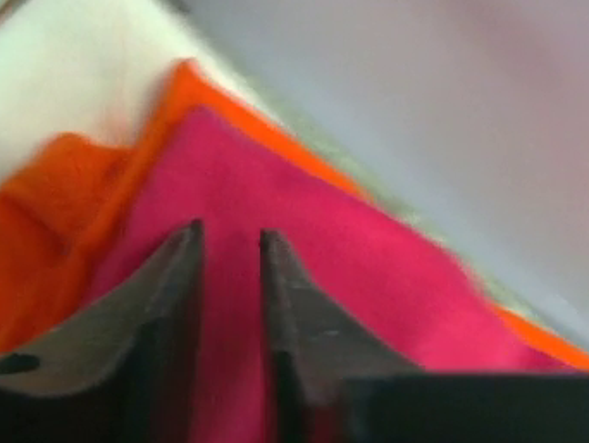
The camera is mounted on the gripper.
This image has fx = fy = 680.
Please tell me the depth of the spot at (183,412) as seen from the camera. 11.3cm.
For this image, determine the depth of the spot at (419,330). 16.7cm.
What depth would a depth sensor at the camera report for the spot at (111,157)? 15.4cm.
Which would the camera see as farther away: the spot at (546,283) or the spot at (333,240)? The spot at (546,283).
